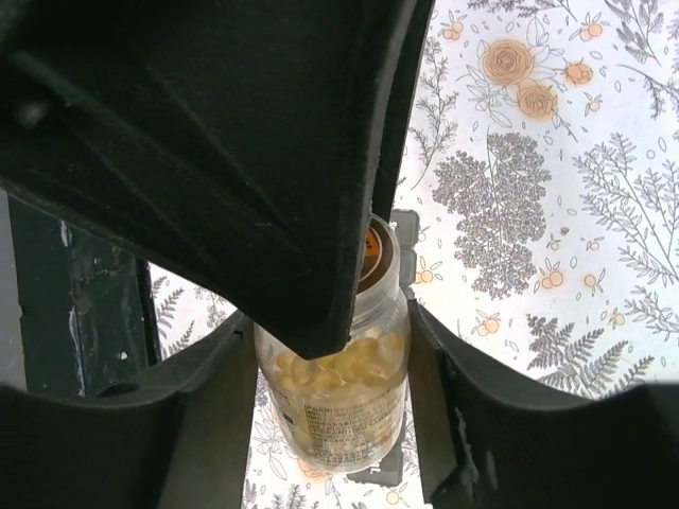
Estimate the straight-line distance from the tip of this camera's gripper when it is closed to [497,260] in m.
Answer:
0.211

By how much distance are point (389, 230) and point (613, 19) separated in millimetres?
348

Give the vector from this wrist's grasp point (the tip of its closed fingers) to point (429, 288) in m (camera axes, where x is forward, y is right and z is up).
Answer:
(0.176, 0.071, -0.004)

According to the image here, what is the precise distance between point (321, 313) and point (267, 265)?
0.61 inches

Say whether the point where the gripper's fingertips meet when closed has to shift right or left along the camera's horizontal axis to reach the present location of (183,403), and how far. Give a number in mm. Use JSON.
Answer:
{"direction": "left", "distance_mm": 26}

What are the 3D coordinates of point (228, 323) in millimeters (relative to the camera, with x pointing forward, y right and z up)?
(121, -32, -19)

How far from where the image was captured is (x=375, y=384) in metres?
0.121

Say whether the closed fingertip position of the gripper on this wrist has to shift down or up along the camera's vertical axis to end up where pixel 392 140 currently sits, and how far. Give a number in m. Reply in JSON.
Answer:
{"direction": "up", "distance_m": 0.050}

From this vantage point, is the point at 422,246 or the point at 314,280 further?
the point at 422,246

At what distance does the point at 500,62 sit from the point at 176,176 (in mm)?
344

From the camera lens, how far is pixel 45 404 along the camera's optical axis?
0.041 metres

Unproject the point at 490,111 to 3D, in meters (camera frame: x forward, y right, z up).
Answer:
(0.334, 0.121, 0.119)

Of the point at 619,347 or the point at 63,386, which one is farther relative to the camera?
the point at 63,386

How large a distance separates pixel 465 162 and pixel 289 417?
0.264m

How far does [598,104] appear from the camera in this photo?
1.056ft

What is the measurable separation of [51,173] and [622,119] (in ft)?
1.237

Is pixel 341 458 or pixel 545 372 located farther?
pixel 545 372

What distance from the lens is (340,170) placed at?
6.3 cm

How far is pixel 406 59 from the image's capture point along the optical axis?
9.5 cm

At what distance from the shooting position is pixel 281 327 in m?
0.093

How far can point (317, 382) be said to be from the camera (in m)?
0.117

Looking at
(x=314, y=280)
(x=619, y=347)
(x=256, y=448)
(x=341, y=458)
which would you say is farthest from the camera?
(x=256, y=448)

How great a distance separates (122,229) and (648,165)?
0.367 metres

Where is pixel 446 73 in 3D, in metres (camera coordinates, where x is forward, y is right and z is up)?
(0.343, 0.088, 0.153)

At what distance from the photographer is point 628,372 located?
297 mm

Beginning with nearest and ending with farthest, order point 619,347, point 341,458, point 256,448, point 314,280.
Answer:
point 314,280 < point 341,458 < point 619,347 < point 256,448

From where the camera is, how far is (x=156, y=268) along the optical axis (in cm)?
36.1
